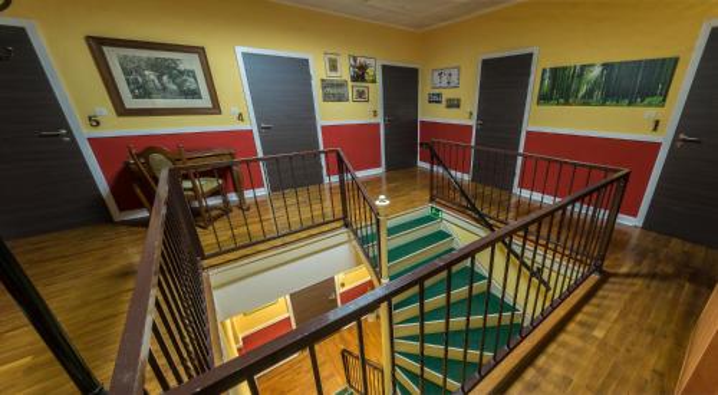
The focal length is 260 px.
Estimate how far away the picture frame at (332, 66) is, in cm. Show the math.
Endpoints: (331, 52), (333, 77)
True span ≈ 38.4 cm
Span in the image = √((333 − 331)² + (77 − 52)²) = 25 px
Depth = focal length × true span / span in the image = 260 × 38.4 / 25 = 399.4 cm
